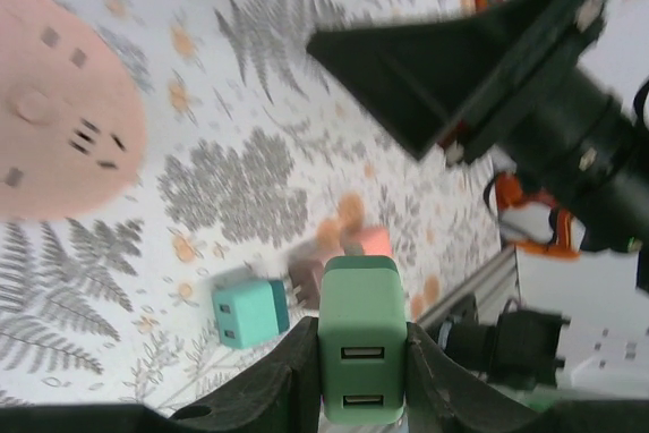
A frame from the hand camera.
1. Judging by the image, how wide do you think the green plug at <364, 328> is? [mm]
around 25 mm
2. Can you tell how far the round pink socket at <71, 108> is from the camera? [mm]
around 207 mm
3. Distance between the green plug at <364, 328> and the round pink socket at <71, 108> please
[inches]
around 7.3 in
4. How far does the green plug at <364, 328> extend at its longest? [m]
around 0.056 m
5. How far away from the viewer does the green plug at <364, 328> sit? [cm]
around 12.6 cm
